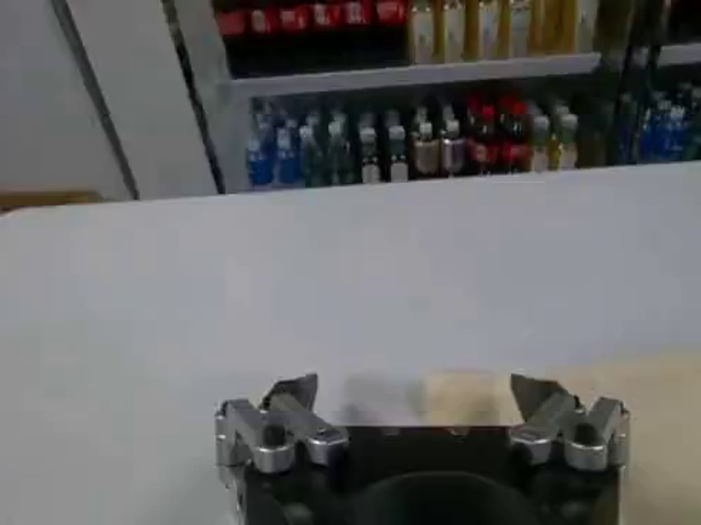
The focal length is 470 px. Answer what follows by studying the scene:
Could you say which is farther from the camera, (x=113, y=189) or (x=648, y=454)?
(x=113, y=189)

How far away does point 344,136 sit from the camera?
1.19m

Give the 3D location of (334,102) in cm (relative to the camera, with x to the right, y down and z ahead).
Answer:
(-4.1, -44.7, 132.5)

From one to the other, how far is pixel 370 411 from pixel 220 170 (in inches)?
40.44

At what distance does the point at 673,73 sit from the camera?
119.1cm

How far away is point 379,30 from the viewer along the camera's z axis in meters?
1.08

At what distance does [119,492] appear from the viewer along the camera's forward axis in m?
0.21

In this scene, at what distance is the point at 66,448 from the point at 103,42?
1853 mm

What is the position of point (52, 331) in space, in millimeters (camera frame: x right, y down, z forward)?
(-189, 44, 313)

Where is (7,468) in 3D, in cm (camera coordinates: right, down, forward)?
(-15.8, 9.6, 22.9)

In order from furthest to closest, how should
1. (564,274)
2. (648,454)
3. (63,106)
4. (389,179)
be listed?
(63,106), (389,179), (564,274), (648,454)

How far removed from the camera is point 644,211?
351mm

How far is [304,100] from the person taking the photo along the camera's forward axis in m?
1.32

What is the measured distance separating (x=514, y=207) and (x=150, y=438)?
303mm

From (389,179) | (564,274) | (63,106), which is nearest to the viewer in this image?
(564,274)

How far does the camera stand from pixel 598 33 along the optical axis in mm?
1023

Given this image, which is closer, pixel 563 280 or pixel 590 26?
pixel 563 280

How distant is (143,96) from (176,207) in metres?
1.59

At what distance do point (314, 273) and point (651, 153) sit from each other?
3.771ft

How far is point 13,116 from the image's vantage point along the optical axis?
6.139 feet

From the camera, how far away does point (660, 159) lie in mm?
1136

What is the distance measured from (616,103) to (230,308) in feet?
3.47

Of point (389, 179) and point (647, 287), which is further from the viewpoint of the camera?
point (389, 179)
